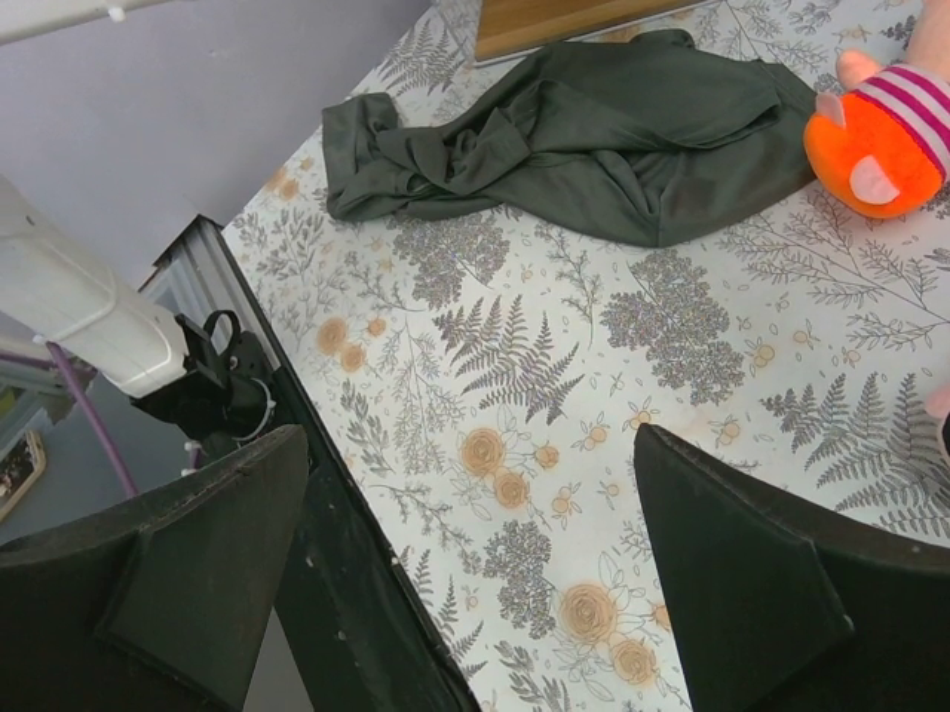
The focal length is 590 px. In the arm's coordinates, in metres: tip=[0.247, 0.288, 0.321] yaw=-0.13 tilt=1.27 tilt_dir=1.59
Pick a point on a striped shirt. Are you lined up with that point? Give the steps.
Striped shirt: pixel (909, 92)
Going straight down, the gripper lands at: (668, 530)
Offset right in the picture ~ 0.179 m
Offset up in the picture ~ 0.238 m
Picture right, in the arm's axes = (cos(yaw), sin(yaw)) = (cos(-0.13), sin(-0.13)) = (0.992, -0.130)
Picture up, in the arm's axes = (-sin(yaw), cos(yaw)) = (0.130, 0.992)
Move = offset right * picture right + offset up * picture up = 0.179 * (0.992, -0.130) + 0.238 * (0.130, 0.992) = (0.209, 0.213) m
Target = tip + move = (0.247, 0.288) + (0.209, 0.213) = (0.456, 0.501) m
Distance to move = sqrt(0.209**2 + 0.213**2) = 0.298 m
Lined up (within 0.02 m)? 0.298 >= 0.02, so no
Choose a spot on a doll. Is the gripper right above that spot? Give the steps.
Doll: pixel (876, 140)
Going straight down, the gripper lands at: (668, 530)
Offset right in the picture ~ 0.158 m
Offset up in the picture ~ 0.215 m
Picture right, in the arm's axes = (cos(yaw), sin(yaw)) = (cos(-0.13), sin(-0.13)) = (0.992, -0.130)
Picture up, in the arm's axes = (-sin(yaw), cos(yaw)) = (0.130, 0.992)
Move = offset right * picture right + offset up * picture up = 0.158 * (0.992, -0.130) + 0.215 * (0.130, 0.992) = (0.185, 0.193) m
Target = tip + move = (0.247, 0.288) + (0.185, 0.193) = (0.432, 0.481) m
Distance to move = sqrt(0.185**2 + 0.193**2) = 0.267 m
Lined up (within 0.02 m)? 0.267 >= 0.02, so no
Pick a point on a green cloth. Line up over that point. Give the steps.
Green cloth: pixel (650, 141)
Going straight down, the gripper lands at: (668, 530)
Offset right in the picture ~ 0.024 m (measured in the arm's xy plane; from this camera angle, the point appears left of the landing spot)
Offset up in the picture ~ 0.300 m
Picture right, in the arm's axes = (cos(yaw), sin(yaw)) = (cos(-0.13), sin(-0.13)) = (0.992, -0.130)
Picture up, in the arm's axes = (-sin(yaw), cos(yaw)) = (0.130, 0.992)
Move = offset right * picture right + offset up * picture up = 0.024 * (0.992, -0.130) + 0.300 * (0.130, 0.992) = (0.063, 0.294) m
Target = tip + move = (0.247, 0.288) + (0.063, 0.294) = (0.310, 0.582) m
Distance to move = sqrt(0.063**2 + 0.294**2) = 0.301 m
Already lined up (within 0.02 m)? 0.301 >= 0.02, so no
